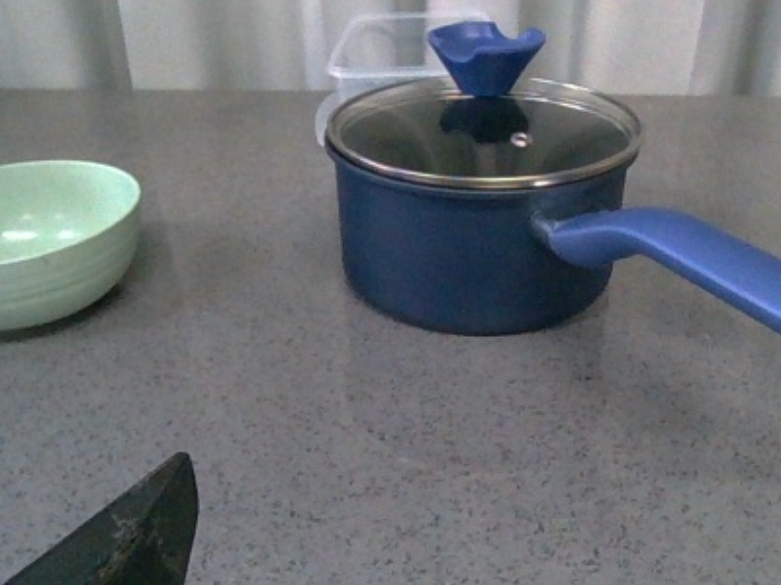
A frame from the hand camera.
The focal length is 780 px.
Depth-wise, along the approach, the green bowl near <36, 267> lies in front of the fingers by 0.250 meters.
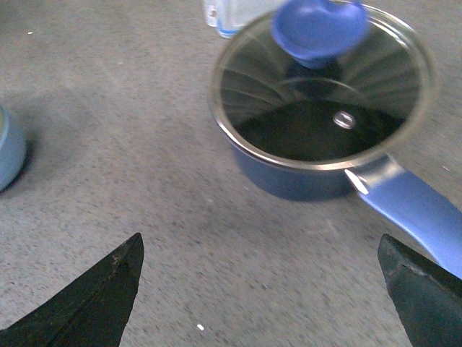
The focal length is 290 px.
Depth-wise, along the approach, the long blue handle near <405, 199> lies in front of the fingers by 0.075 meters.
